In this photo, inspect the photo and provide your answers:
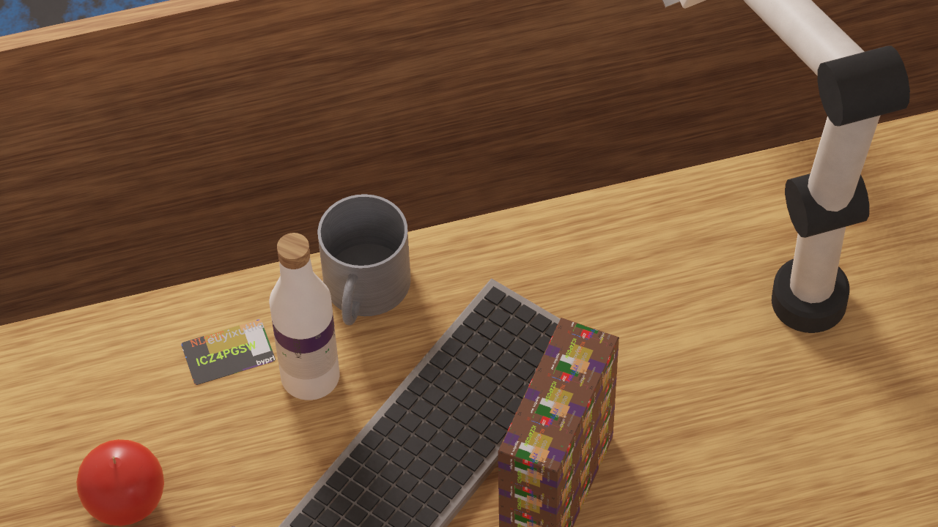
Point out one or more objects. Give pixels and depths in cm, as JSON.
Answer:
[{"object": "card", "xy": [228, 352], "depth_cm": 253.4}, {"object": "keyboard", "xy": [437, 423], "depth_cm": 246.4}]

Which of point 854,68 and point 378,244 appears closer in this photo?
point 854,68

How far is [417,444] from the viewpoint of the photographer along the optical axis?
245.1cm

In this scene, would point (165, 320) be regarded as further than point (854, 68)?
Yes

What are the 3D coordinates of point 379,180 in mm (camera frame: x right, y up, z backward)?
(-106, 99, -2952)

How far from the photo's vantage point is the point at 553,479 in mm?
2250

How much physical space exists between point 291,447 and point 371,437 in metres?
0.083

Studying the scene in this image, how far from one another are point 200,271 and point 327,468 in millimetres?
610

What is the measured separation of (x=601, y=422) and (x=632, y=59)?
0.649 meters

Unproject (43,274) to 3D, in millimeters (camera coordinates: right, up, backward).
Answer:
(-501, -13, -2927)

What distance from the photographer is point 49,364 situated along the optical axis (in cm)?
253.0

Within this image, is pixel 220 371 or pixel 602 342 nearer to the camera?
pixel 602 342

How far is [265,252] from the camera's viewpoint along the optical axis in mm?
3009

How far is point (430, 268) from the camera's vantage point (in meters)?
2.588

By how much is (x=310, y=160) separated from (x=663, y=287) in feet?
1.698

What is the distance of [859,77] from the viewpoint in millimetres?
2183

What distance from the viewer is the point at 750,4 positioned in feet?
7.790

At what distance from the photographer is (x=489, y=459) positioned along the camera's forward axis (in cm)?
244.3
